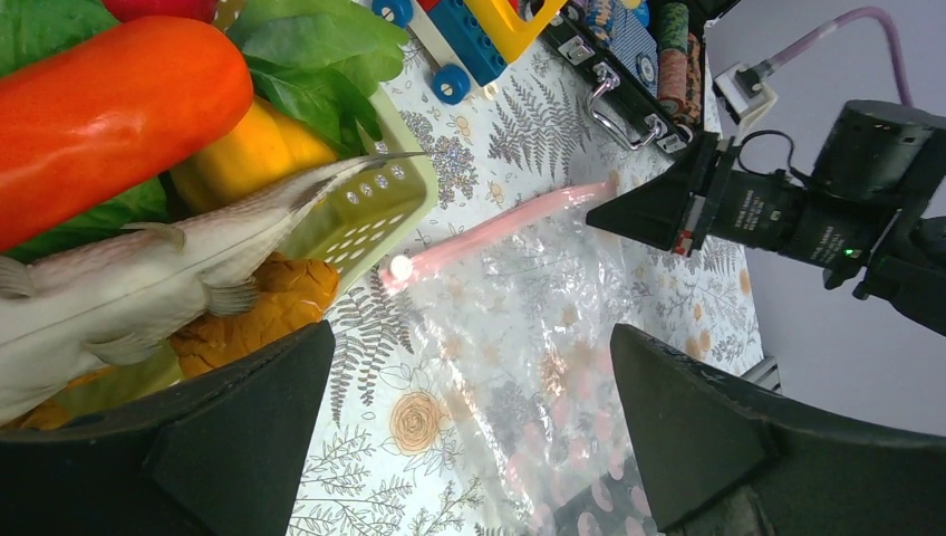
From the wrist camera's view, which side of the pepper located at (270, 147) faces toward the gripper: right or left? right
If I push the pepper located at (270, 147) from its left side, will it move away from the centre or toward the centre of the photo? toward the centre
